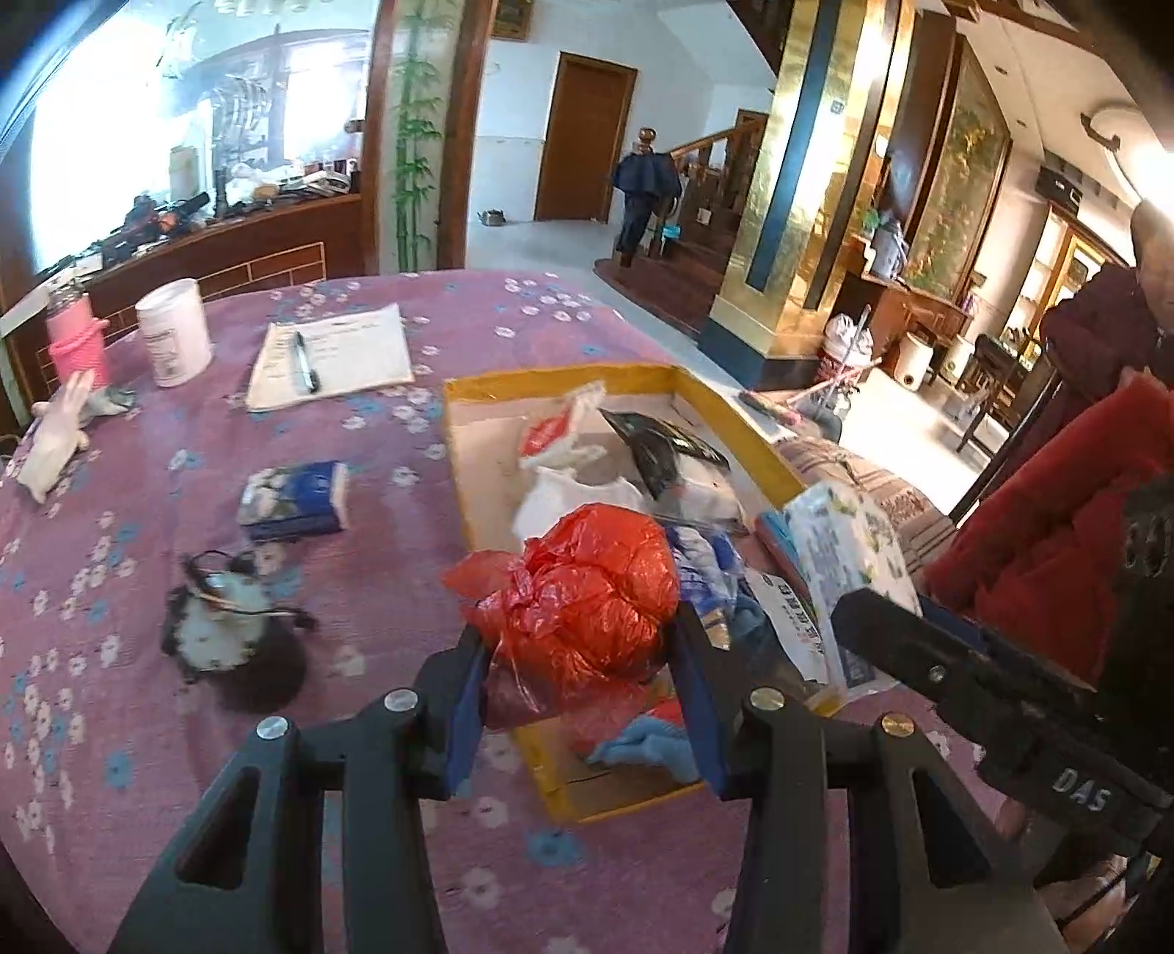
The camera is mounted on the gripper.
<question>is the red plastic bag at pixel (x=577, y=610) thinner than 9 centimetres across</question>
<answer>yes</answer>
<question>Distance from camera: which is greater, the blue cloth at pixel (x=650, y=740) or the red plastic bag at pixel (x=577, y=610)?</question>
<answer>Checking the blue cloth at pixel (x=650, y=740) against the red plastic bag at pixel (x=577, y=610), the farther from the camera turns out to be the blue cloth.</answer>
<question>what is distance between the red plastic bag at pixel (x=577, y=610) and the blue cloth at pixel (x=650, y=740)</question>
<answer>The vector from the red plastic bag at pixel (x=577, y=610) to the blue cloth at pixel (x=650, y=740) has a length of 10.0 centimetres.</answer>
